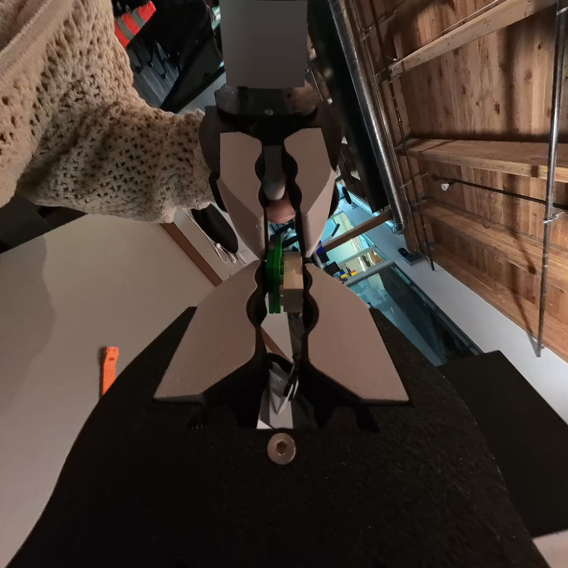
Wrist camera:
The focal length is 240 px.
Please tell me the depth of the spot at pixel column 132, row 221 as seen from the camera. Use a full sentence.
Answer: The spot at pixel column 132, row 221 sits 507 millimeters from the camera.
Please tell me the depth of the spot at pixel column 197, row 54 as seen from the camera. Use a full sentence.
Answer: The spot at pixel column 197, row 54 sits 832 millimeters from the camera.
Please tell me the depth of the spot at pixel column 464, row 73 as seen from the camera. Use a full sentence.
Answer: The spot at pixel column 464, row 73 sits 2914 millimeters from the camera.
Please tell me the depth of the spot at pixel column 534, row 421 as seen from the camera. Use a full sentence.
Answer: The spot at pixel column 534, row 421 sits 469 millimeters from the camera.
